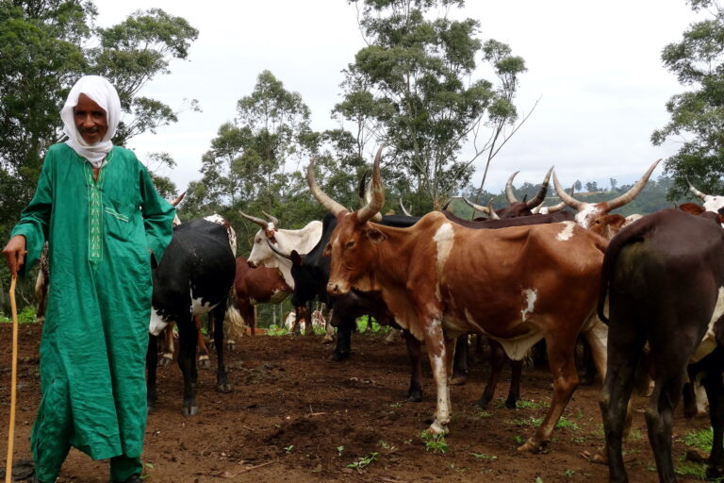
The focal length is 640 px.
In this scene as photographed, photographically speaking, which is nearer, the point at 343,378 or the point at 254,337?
the point at 343,378

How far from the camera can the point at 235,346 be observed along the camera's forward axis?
34.8 feet

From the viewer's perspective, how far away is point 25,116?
19.5 meters

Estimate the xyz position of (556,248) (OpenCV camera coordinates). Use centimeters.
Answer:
(156, 6, 509)

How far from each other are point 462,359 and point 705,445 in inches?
129

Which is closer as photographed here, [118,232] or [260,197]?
[118,232]

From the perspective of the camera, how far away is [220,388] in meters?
7.37

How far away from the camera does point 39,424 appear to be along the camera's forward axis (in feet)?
12.2

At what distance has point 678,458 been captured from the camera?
502cm

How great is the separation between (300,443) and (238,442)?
0.56 metres

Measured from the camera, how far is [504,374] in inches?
340

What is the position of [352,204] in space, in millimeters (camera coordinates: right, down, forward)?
(-411, -1546, 26375)

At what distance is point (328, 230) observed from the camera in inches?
380

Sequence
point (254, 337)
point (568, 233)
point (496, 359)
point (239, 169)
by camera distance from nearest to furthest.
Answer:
point (568, 233), point (496, 359), point (254, 337), point (239, 169)

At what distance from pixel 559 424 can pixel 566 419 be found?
26 centimetres

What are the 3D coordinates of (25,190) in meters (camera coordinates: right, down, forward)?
(-10.00, -1.53, 18.91)

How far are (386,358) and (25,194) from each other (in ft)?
46.5

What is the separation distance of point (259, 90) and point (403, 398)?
90.6 feet

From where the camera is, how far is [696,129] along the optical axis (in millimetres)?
19641

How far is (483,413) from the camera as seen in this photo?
639cm

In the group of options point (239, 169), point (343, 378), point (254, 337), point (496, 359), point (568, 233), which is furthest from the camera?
point (239, 169)

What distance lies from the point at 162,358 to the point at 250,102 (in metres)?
24.8

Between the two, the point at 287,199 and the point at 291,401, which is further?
the point at 287,199
